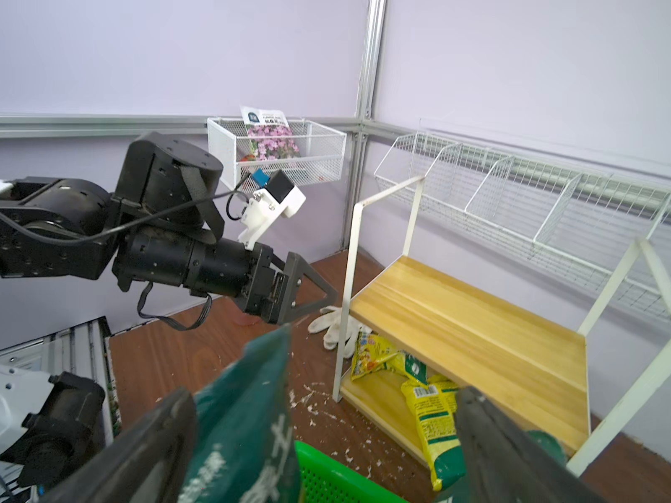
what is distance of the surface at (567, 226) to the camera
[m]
About 0.570 m from the camera.
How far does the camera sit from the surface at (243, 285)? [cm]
Around 27.6 cm.
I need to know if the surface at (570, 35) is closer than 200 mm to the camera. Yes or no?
no
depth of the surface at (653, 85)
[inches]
About 17.1 in from the camera.
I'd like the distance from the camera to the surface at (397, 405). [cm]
Its depth is about 49.2 cm.
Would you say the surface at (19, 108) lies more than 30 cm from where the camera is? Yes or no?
yes
